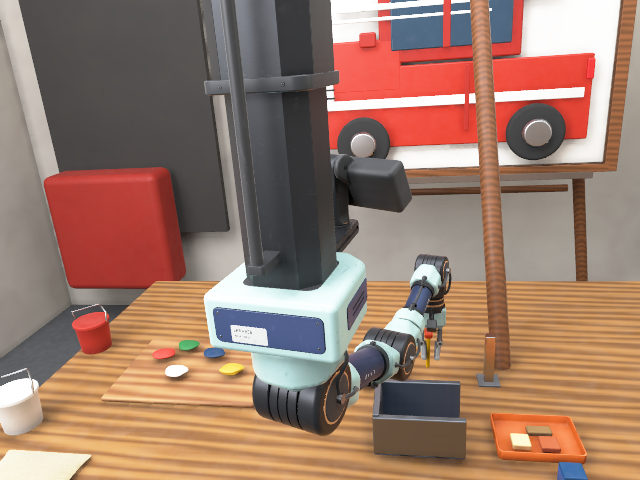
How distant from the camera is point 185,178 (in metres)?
3.265

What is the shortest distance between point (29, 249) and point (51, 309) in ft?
1.565

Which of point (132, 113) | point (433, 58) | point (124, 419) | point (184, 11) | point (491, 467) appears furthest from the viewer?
point (132, 113)

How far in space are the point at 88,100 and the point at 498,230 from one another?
271.5cm

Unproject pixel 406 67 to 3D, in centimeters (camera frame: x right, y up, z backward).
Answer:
(36.3, 72.4, -217.3)

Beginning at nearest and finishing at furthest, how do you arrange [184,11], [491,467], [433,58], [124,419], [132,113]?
[491,467] < [124,419] < [433,58] < [184,11] < [132,113]

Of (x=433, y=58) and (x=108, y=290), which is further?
(x=108, y=290)

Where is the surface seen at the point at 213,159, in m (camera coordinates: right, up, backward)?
(-0.657, 0.497, -3.194)

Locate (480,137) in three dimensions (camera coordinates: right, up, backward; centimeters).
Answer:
(47.4, 30.3, -152.8)

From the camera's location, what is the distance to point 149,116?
10.384 feet

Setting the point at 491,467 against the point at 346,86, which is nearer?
the point at 491,467

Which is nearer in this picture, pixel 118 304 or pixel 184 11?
pixel 184 11

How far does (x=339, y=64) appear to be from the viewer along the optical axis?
2.209 meters

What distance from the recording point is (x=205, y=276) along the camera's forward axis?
11.912 feet

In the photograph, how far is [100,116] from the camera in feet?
10.547

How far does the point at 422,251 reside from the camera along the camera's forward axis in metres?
3.320

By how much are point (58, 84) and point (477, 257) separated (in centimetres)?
281.9

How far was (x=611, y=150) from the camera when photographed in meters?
2.169

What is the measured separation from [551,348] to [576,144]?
3.519ft

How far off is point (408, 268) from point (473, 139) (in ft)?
4.280

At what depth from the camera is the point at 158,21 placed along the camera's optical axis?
2.966 meters

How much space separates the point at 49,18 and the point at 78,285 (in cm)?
162.8

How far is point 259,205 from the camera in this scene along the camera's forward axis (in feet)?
2.049
